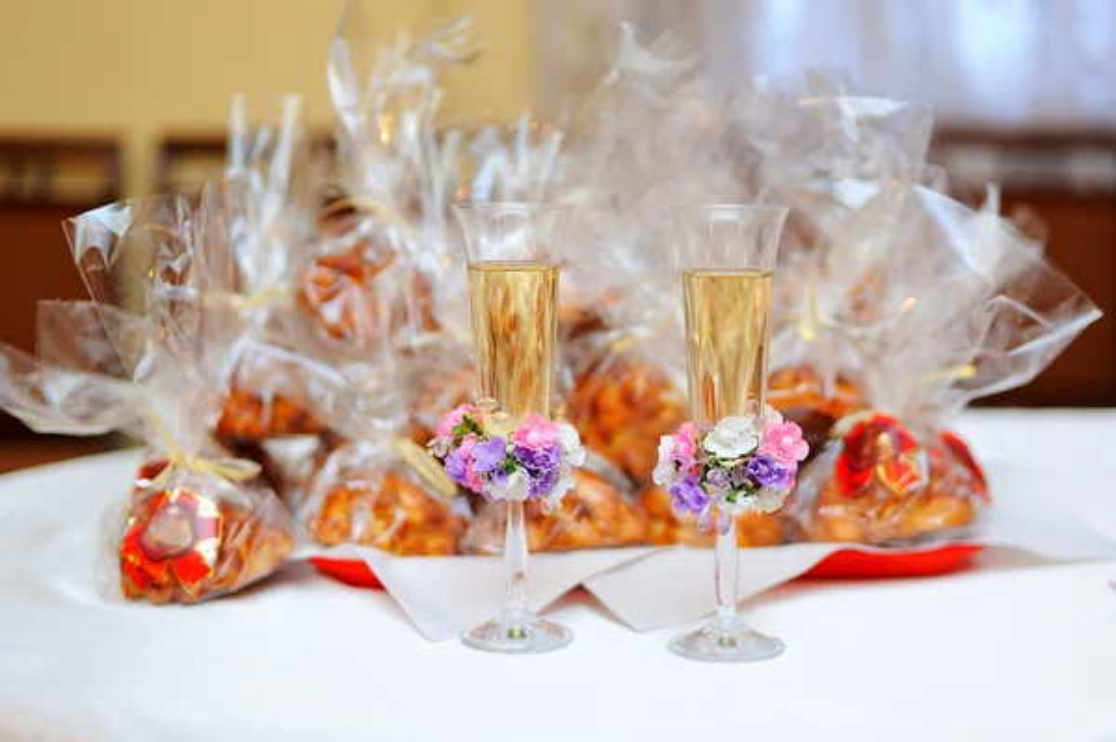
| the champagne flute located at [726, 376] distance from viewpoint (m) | 1.10 |
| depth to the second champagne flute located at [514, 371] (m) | 1.12 |
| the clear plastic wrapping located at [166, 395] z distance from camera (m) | 1.24 |
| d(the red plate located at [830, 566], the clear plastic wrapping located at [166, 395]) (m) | 0.38 |
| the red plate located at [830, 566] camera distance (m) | 1.23 |
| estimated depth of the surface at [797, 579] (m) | 1.23 |
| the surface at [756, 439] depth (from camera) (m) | 1.09 |
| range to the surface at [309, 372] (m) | 1.33 |
